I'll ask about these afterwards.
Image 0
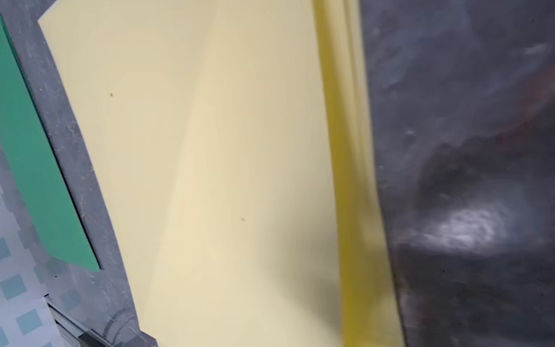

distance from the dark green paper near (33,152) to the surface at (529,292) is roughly thirty-six centimetres
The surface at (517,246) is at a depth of eight centimetres.
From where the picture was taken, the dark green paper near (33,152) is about thirty-two centimetres away.
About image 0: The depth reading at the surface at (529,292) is eight centimetres.
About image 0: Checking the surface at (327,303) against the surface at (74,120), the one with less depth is the surface at (327,303).
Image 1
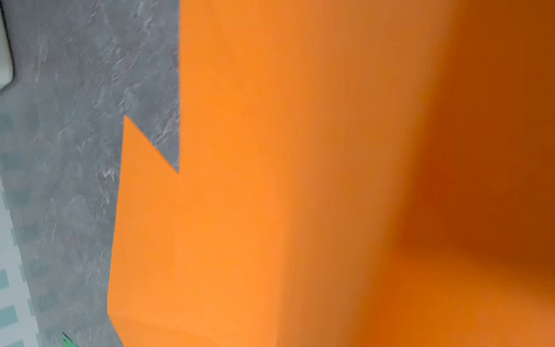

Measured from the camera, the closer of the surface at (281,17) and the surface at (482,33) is the surface at (482,33).
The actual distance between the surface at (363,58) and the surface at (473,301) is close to eight centimetres.
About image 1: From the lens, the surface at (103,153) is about twenty-eight centimetres away.
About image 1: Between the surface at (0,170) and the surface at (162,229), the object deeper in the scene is the surface at (0,170).
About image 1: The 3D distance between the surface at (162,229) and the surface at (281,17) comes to fourteen centimetres.
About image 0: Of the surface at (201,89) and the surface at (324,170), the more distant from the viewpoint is the surface at (201,89).
